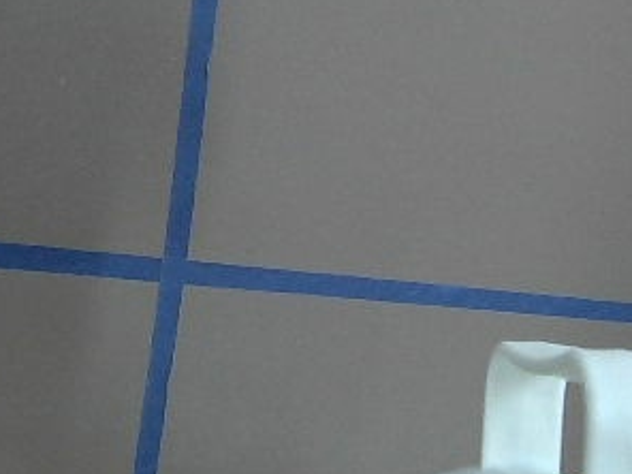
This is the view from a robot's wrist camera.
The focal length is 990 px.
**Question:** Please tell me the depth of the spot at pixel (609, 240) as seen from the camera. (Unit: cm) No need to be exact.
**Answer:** 47 cm

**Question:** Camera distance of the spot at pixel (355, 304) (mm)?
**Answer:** 429 mm

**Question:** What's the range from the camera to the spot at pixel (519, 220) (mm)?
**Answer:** 451 mm

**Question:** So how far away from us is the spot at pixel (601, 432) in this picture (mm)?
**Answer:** 168 mm

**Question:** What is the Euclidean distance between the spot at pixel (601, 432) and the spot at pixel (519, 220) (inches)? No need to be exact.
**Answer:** 11 in

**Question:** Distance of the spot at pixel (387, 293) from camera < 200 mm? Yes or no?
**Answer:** no

